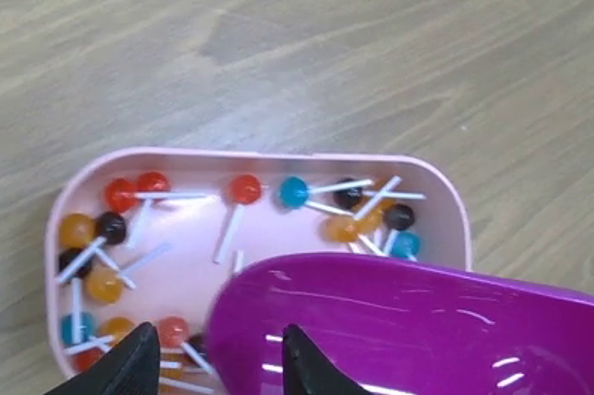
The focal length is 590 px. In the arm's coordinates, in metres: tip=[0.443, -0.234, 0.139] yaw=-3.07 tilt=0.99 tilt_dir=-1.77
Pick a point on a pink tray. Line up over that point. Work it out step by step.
Pink tray: pixel (180, 285)
Spot straight below the gripper: (129, 319)
Offset right in the picture: about 0.022 m
Offset up in the picture: about 0.014 m
Picture right, in the arm's axes = (cos(yaw), sin(yaw)) = (cos(-3.07), sin(-3.07)) = (-0.997, -0.072)
Picture up, in the arm's axes = (-sin(yaw), cos(yaw)) = (0.072, -0.997)
Move = offset right * picture right + offset up * picture up = 0.022 * (-0.997, -0.072) + 0.014 * (0.072, -0.997) = (-0.021, -0.016) m
Goal = tip + move = (0.443, -0.234) + (-0.021, -0.016) = (0.422, -0.250) m
Distance to move = sqrt((-0.021)^2 + (-0.016)^2) = 0.026 m
Lined up before the move (within 0.02 m)? 0.026 >= 0.02, so no
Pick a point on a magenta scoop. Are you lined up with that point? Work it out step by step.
Magenta scoop: pixel (482, 358)
Spot straight below the gripper: (129, 319)
Offset right in the picture: about 0.075 m
Offset up in the picture: about -0.008 m
Picture right, in the arm's axes = (cos(yaw), sin(yaw)) = (cos(-3.07), sin(-3.07)) = (-0.997, -0.072)
Picture up, in the arm's axes = (-sin(yaw), cos(yaw)) = (0.072, -0.997)
Move = offset right * picture right + offset up * picture up = 0.075 * (-0.997, -0.072) + (-0.008) * (0.072, -0.997) = (-0.075, 0.003) m
Goal = tip + move = (0.443, -0.234) + (-0.075, 0.003) = (0.368, -0.231) m
Distance to move = sqrt((-0.075)^2 + 0.003^2) = 0.075 m
Lined up (within 0.02 m)? 0.075 >= 0.02, so no
